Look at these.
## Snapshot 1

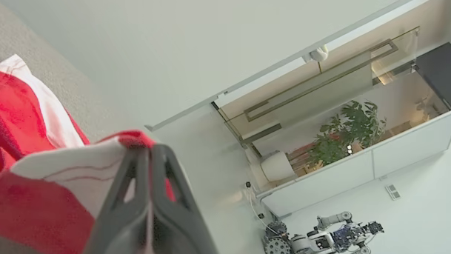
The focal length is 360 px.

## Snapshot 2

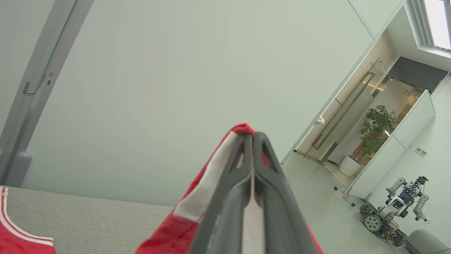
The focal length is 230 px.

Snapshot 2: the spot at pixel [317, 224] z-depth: 192.3 cm
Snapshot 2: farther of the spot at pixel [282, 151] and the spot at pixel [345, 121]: the spot at pixel [345, 121]
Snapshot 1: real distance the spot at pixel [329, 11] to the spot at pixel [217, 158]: 220.4 cm
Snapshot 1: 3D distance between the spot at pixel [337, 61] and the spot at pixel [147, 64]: 328.8 cm
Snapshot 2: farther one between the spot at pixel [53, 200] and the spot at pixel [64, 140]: the spot at pixel [64, 140]
